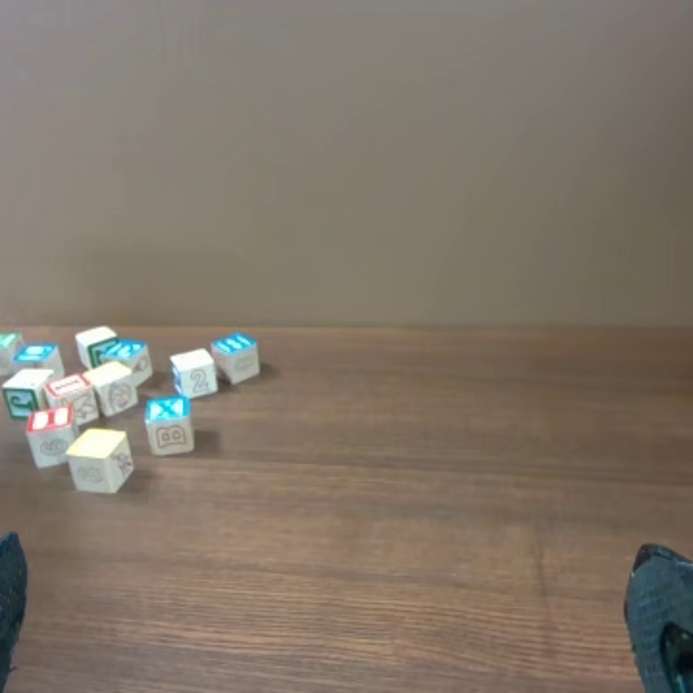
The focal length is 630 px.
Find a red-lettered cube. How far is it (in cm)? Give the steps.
Position in the image: (52, 422)
Endpoints: (47, 411), (60, 463)
Apparent size = sqrt((60 - 47)^2 + (463 - 411)^2) = 54 px
Actual size ≈ 3.8 cm
Distance from the camera = focal length * actual size / apparent size = 630 * 3.8 / 54 = 44.3 cm
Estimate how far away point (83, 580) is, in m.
0.337
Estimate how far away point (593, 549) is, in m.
0.339
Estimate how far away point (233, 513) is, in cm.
38.2
